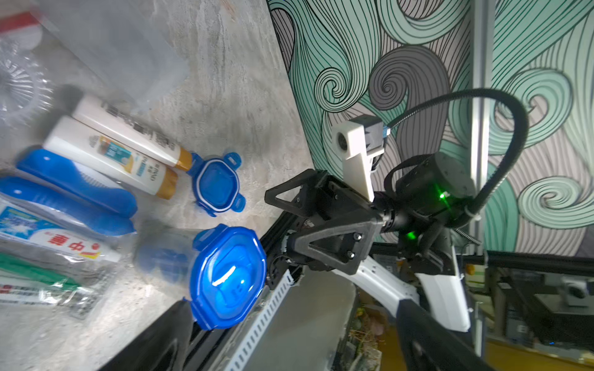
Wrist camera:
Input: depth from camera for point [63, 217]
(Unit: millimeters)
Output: 206
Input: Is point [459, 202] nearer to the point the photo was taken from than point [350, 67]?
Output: yes
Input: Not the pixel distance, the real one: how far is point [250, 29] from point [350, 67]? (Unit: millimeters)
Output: 268
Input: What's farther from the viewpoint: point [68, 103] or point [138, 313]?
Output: point [138, 313]
